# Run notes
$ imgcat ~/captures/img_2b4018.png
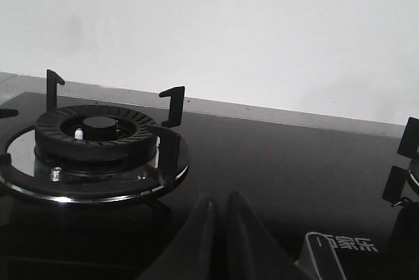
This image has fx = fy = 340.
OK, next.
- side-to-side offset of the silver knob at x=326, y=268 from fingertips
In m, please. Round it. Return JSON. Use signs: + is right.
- {"right_m": 0.05}
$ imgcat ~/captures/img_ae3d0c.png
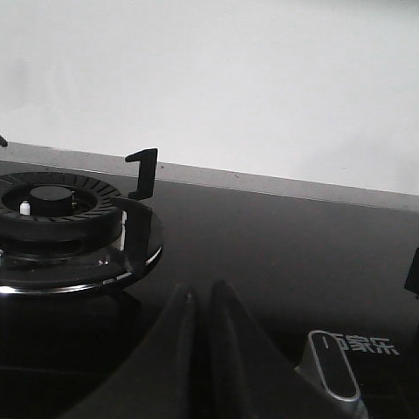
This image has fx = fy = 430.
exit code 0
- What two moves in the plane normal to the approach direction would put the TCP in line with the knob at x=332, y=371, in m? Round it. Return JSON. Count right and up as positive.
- {"right_m": 0.05, "up_m": -0.06}
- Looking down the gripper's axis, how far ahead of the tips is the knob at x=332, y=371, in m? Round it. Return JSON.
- {"result_m": 0.05}
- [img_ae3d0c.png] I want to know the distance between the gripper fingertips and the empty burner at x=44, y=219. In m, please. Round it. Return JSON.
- {"result_m": 0.22}
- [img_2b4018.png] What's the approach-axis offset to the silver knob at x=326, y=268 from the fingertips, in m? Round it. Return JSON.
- {"result_m": 0.04}
